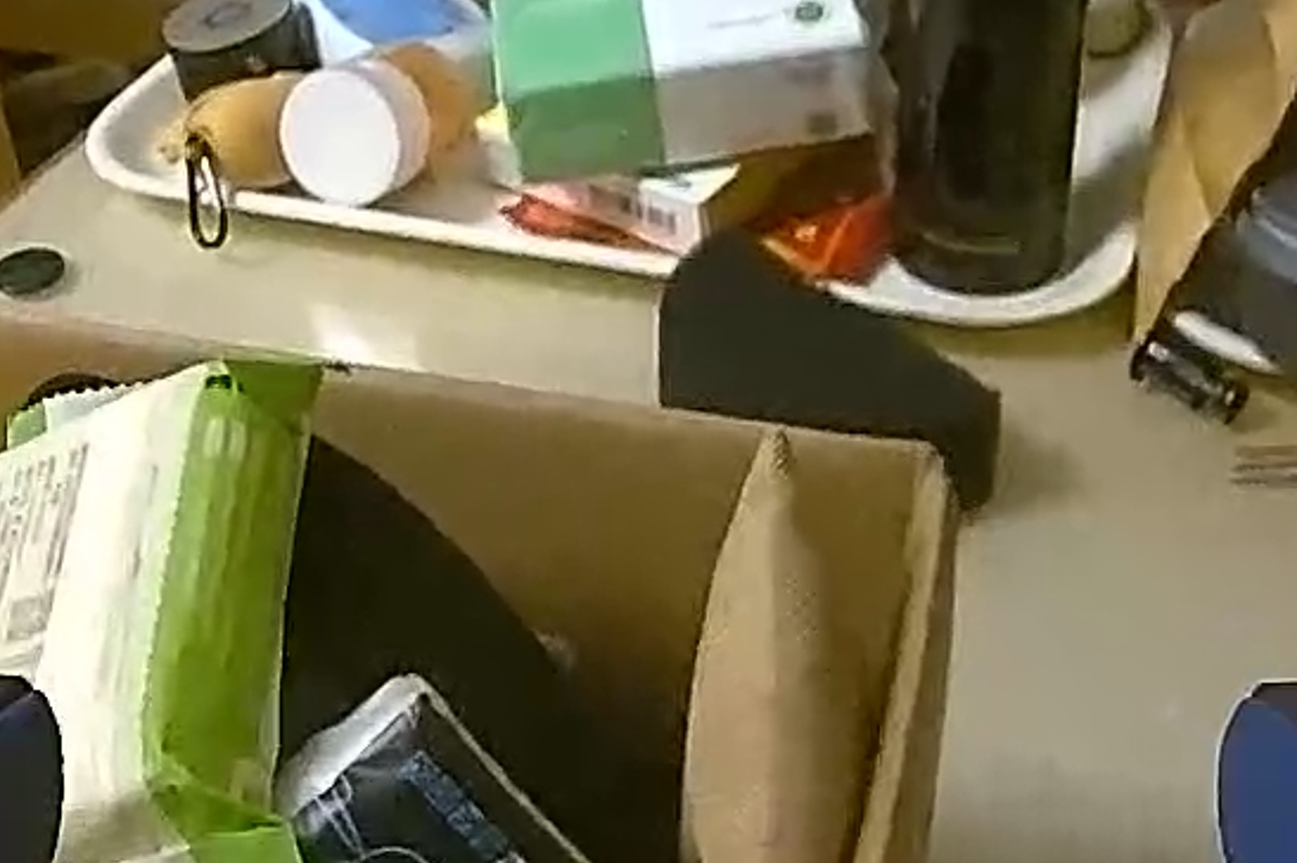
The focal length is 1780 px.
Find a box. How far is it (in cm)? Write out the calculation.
Position in the image: (667, 60)
Opposite edges: (497, 79), (862, 30)
Apparent size = sqrt((862 - 497)^2 + (79 - 30)^2) = 368 px
Actual size ≈ 13.1 cm
Depth = focal length * actual size / apparent size = 1780 * 13.1 / 368 = 63.4 cm
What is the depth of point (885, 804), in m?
0.243
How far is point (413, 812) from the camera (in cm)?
22.5
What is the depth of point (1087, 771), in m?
0.456
